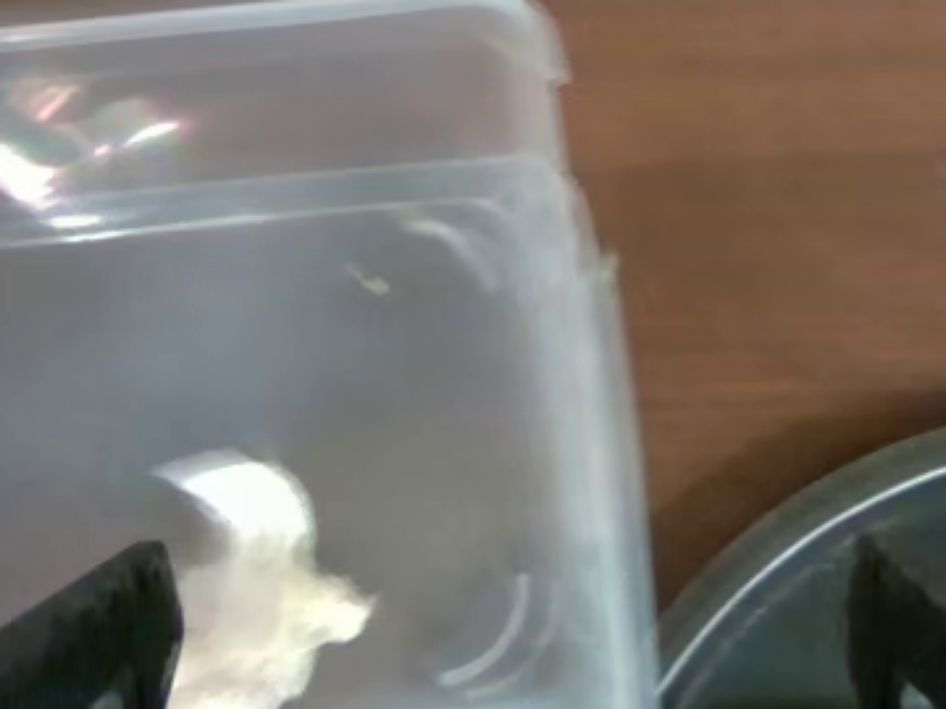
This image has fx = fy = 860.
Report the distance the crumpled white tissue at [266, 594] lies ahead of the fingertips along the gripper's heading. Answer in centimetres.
Along where the gripper points, the separation between its tips and the crumpled white tissue at [266, 594] is 11 cm.

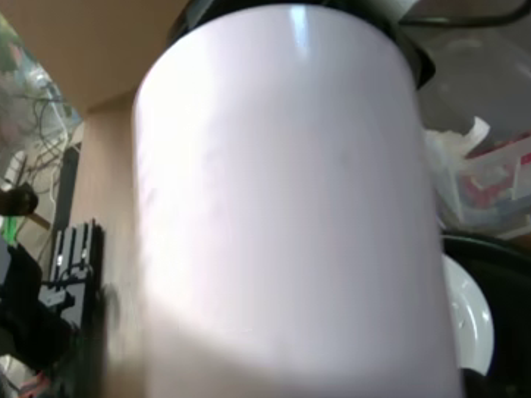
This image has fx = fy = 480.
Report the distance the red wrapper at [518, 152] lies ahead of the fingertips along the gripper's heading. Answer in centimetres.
Along where the gripper points, the separation between its tips and the red wrapper at [518, 152] is 30 cm.

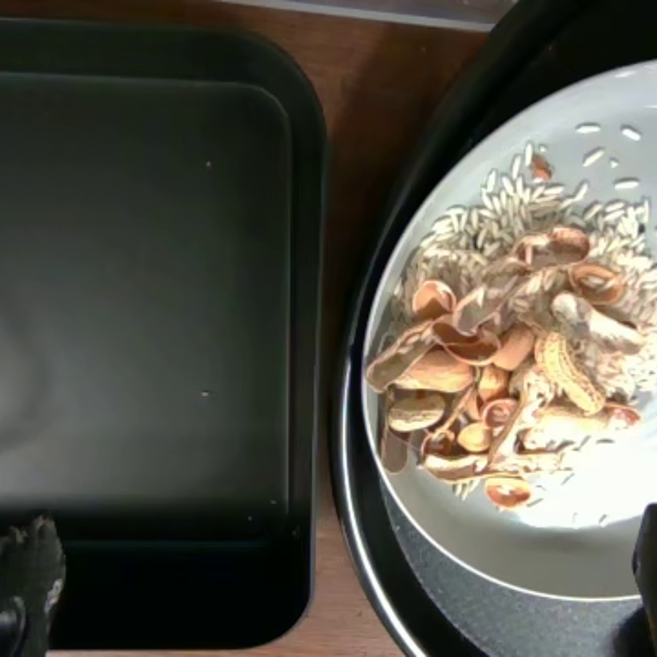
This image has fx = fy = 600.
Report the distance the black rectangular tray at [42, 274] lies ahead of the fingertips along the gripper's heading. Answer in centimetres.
Along where the gripper points, the separation between its tips and the black rectangular tray at [42, 274] is 11 cm.

